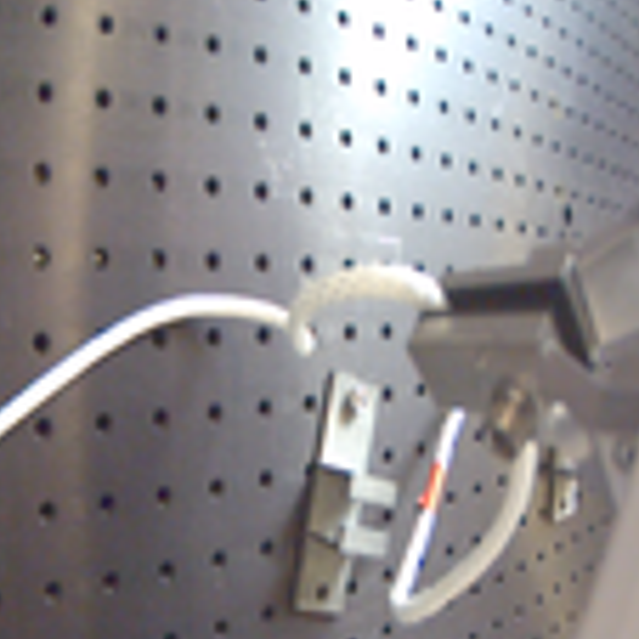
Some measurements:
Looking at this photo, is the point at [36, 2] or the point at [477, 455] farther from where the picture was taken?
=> point at [477, 455]
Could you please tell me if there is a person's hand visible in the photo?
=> No, there is no person's hand visible.
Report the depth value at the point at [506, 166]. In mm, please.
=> 374
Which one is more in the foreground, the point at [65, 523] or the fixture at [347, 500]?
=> point at [65, 523]
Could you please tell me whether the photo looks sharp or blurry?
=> Rather blurry
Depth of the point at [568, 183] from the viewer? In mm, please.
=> 421
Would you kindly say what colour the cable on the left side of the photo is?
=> White
